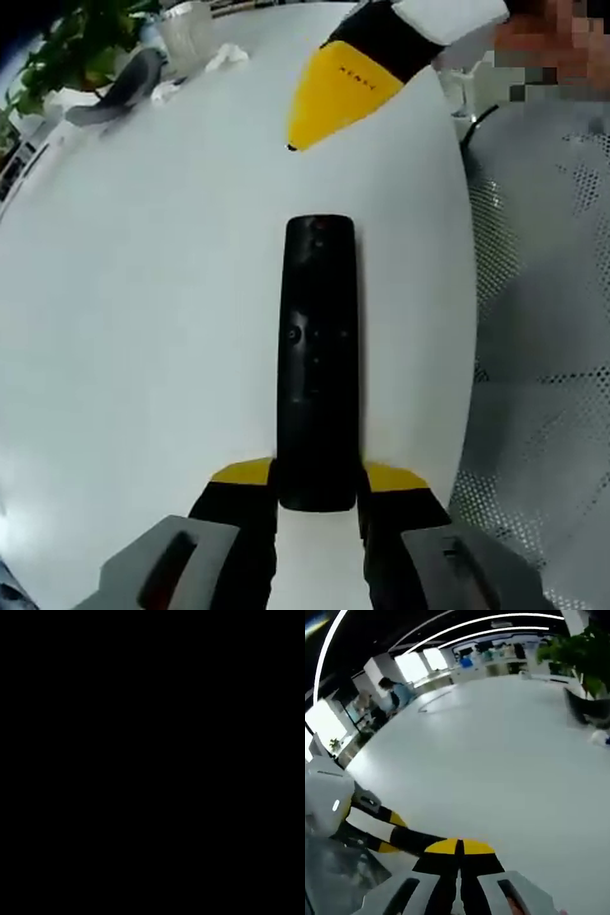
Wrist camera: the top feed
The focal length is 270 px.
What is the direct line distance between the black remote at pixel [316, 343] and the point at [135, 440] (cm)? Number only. 13.3
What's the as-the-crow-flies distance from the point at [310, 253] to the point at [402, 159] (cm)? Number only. 11.9
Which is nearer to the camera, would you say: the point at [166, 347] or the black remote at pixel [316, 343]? black remote at pixel [316, 343]
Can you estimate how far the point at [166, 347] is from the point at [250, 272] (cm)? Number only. 6.8
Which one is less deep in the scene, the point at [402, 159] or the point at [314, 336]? point at [314, 336]
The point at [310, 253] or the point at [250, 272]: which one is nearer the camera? point at [310, 253]
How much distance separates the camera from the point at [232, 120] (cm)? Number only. 20.6
